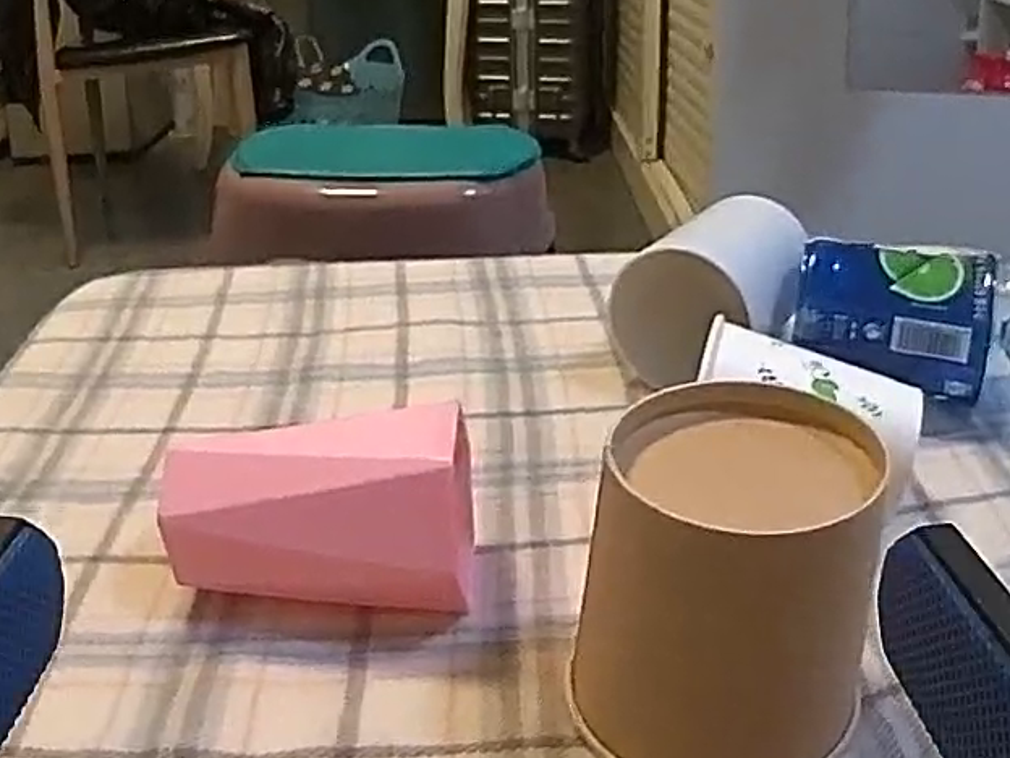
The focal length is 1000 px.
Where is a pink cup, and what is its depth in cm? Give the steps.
Location: (329, 507)
Edge pixels: (309, 424), (321, 605)
Apparent size = √((321 − 309)² + (605 − 424)²) = 181 px
Real size ≈ 5.8 cm
Distance = focal length × real size / apparent size = 1000 × 5.8 / 181 = 32.0 cm
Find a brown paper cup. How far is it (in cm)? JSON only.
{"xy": [729, 596], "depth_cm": 21.5}
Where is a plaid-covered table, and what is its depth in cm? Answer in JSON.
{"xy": [248, 694], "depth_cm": 27.6}
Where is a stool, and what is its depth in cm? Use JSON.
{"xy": [377, 191], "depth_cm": 90.7}
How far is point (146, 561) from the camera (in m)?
0.336
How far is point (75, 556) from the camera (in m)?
0.334
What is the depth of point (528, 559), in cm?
33.8
